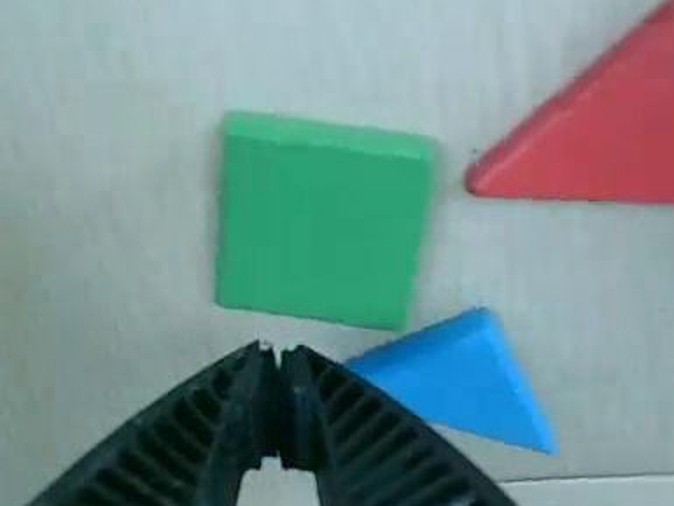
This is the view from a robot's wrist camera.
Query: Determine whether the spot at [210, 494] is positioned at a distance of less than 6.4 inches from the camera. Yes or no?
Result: yes
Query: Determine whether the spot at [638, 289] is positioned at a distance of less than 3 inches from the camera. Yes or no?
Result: no
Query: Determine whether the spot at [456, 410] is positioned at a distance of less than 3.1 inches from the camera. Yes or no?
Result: no
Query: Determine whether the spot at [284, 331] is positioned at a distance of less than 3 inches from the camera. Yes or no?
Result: no
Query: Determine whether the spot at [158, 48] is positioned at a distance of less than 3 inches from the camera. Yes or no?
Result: no
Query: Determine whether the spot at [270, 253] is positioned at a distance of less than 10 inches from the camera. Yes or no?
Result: yes
